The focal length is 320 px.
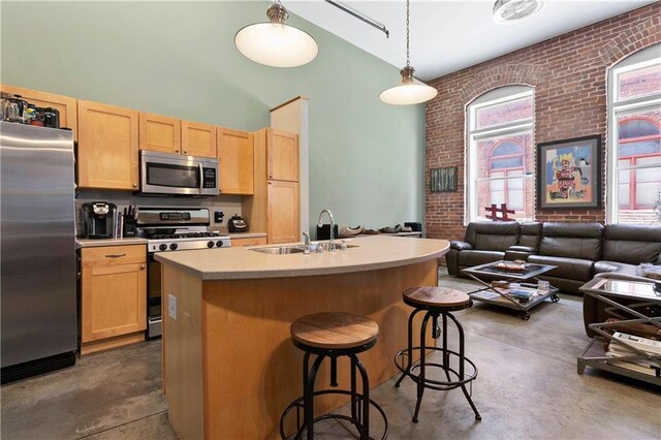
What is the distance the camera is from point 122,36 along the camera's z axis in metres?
3.30

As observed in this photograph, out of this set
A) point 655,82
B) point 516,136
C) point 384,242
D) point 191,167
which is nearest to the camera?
point 384,242

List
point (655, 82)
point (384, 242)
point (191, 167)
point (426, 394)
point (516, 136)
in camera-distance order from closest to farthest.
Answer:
1. point (426, 394)
2. point (384, 242)
3. point (191, 167)
4. point (655, 82)
5. point (516, 136)

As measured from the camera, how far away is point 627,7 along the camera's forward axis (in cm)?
447

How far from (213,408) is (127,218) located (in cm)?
251

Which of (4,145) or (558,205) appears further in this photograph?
(558,205)

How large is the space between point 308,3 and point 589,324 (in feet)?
15.9

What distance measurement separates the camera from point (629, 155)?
15.3 ft

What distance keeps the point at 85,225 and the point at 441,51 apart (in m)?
5.91

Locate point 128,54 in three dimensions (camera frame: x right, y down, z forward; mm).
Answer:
(-2124, -1743, 3334)

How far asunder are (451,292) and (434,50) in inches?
201

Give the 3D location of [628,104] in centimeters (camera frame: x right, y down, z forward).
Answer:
(434, -168, 461)

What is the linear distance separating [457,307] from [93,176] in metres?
3.23

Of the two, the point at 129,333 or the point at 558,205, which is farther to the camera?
the point at 558,205

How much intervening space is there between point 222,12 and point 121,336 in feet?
12.6

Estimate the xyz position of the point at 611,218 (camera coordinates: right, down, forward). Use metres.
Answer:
(4.24, -0.02, 4.78)

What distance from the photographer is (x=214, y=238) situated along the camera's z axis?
130 inches

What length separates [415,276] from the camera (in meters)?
2.38

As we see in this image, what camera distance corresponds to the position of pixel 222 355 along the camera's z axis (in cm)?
144

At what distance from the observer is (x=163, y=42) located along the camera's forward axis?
3.56 meters

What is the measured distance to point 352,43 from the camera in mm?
5461

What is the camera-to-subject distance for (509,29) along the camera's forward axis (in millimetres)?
5004

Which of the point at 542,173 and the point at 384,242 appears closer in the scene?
the point at 384,242
